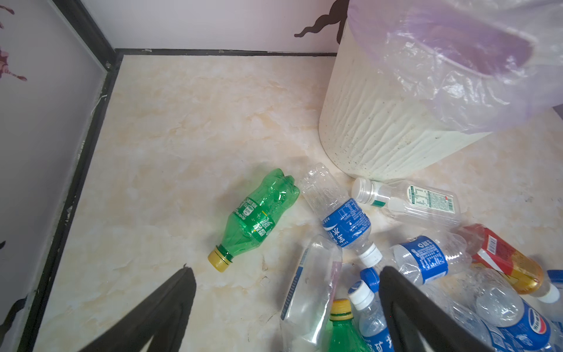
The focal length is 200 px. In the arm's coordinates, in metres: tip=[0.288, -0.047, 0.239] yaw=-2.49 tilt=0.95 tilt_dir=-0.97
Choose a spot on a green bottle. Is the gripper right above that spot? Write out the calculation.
Green bottle: at (253, 220)
Going straight down, the gripper lands at: (271, 279)
Gap right in the picture ≈ -0.028 m
Gap up in the picture ≈ 0.068 m
Picture right, in the arm's axes = (cos(yaw), sin(yaw)) = (cos(-2.49), sin(-2.49)) = (-0.795, -0.606)
Picture up, in the arm's axes = (-sin(yaw), cos(yaw)) = (0.606, -0.795)
Move = gap right × picture right + gap up × picture up = -0.028 × (-0.795, -0.606) + 0.068 × (0.606, -0.795) = (0.063, -0.037) m
Goal = tip + move = (0.288, -0.047) + (0.063, -0.037) = (0.351, -0.084) m
Length of the move = √(0.063² + (-0.037)²) = 0.073 m
Lined up (within 0.02 m)? 0.073 ≥ 0.02, so no
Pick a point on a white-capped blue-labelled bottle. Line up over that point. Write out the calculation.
White-capped blue-labelled bottle: at (347, 224)
Going straight down, the gripper lands at: (271, 279)
Gap right in the picture ≈ 0.107 m
Gap up in the picture ≈ 0.066 m
Picture right, in the arm's axes = (cos(yaw), sin(yaw)) = (cos(-2.49), sin(-2.49)) = (-0.795, -0.606)
Picture up, in the arm's axes = (-sin(yaw), cos(yaw)) = (0.606, -0.795)
Move = gap right × picture right + gap up × picture up = 0.107 × (-0.795, -0.606) + 0.066 × (0.606, -0.795) = (-0.045, -0.117) m
Goal = tip + move = (0.288, -0.047) + (-0.045, -0.117) = (0.243, -0.164) m
Length of the move = √((-0.045)² + (-0.117)²) = 0.125 m
Lined up before the move (within 0.02 m)? 0.125 ≥ 0.02, so no
